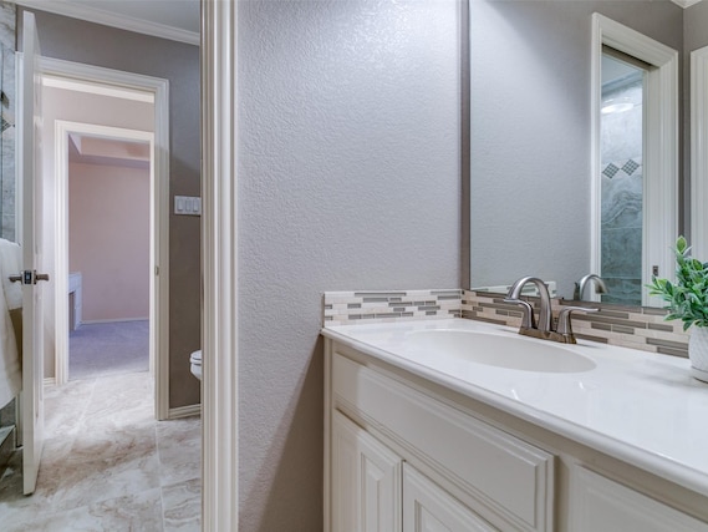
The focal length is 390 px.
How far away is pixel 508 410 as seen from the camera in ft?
1.80

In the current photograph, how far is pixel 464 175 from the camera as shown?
4.47 ft

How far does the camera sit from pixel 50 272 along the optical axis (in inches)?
105

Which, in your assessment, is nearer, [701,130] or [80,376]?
[701,130]

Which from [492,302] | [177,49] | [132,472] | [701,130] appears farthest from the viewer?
[177,49]

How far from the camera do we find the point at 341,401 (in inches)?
41.2

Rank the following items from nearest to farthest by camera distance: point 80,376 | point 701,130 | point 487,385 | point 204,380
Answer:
1. point 487,385
2. point 701,130
3. point 204,380
4. point 80,376

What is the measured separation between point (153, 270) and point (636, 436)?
2.55 meters

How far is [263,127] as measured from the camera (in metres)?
1.06

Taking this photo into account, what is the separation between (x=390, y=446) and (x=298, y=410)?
0.36 metres

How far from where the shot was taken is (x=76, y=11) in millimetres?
2056

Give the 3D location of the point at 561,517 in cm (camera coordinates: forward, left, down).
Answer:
(52, -27, 33)

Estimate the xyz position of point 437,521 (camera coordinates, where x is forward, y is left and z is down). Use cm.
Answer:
(71, -15, 47)

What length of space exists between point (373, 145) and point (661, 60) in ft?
2.33

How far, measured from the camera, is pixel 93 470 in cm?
168

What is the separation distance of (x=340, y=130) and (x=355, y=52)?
0.81 ft

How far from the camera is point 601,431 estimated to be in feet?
1.51

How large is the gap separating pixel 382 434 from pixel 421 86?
1.07 meters

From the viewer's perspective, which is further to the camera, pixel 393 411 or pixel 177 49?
pixel 177 49

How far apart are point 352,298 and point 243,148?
52cm

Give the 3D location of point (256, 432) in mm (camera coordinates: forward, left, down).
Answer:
(1055, 268, 459)

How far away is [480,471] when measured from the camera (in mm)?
619
